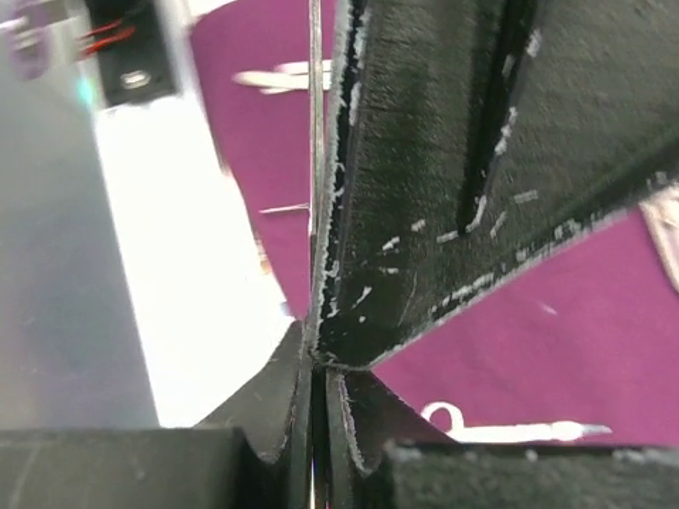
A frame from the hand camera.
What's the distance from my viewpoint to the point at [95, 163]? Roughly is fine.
47 centimeters
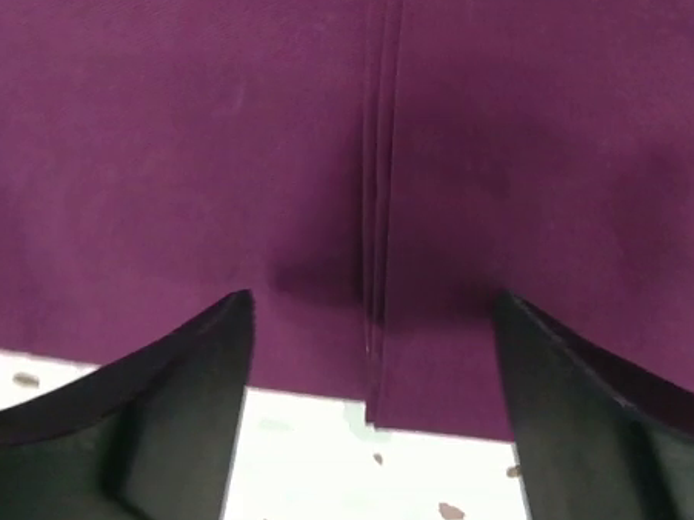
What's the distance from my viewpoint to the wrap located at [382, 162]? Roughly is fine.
14 centimeters
